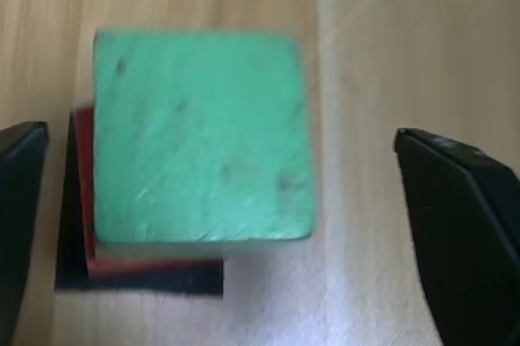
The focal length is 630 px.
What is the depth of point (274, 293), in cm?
18.6
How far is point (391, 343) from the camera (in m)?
0.18
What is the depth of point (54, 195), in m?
0.19
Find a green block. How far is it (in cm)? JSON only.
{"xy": [204, 171], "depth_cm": 11.6}
